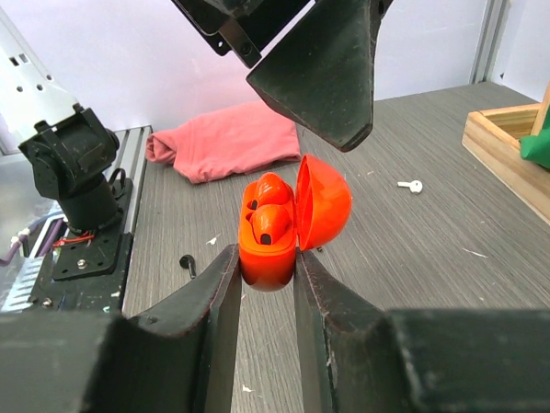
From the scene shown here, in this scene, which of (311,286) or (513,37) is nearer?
(311,286)

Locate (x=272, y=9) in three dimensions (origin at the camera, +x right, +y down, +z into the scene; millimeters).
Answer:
(-1, -95, 173)

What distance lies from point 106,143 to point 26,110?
0.082 metres

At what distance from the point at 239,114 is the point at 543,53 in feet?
1.850

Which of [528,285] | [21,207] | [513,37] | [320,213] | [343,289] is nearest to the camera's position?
[343,289]

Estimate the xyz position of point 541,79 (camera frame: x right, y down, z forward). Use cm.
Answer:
(49.6, -23.6, 67.0)

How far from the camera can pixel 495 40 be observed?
742 millimetres

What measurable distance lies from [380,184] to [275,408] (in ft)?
1.053

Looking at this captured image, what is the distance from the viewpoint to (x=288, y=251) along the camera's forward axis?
0.396 feet

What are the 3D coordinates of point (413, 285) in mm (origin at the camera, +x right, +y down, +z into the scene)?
(136, 78, 354)

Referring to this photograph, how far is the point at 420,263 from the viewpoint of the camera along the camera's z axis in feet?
1.234

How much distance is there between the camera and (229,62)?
2.256 feet

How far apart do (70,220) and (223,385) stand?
1.396 feet

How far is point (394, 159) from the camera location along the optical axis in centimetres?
54.3

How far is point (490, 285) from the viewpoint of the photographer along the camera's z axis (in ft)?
1.132

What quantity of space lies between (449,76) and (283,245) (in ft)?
2.699

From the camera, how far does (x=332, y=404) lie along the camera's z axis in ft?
0.207

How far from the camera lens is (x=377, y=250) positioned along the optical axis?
0.397m

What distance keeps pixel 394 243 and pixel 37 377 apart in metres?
0.405

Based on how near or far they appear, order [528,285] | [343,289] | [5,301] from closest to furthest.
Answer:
[343,289] → [528,285] → [5,301]

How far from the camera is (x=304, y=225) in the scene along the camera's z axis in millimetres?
121

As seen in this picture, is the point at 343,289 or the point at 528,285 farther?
the point at 528,285
